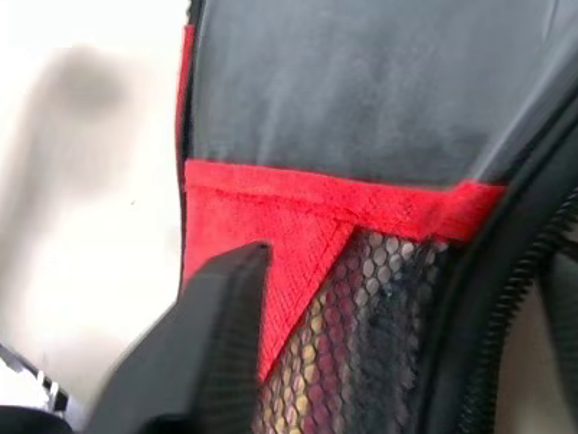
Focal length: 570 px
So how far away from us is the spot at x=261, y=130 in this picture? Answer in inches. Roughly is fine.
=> 6 inches
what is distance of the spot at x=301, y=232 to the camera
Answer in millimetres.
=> 123 millimetres
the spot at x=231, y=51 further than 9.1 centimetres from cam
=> Yes
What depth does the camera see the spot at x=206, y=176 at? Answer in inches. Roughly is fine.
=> 6 inches
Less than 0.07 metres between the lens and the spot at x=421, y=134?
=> No
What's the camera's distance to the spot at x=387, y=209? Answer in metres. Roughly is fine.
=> 0.10 metres
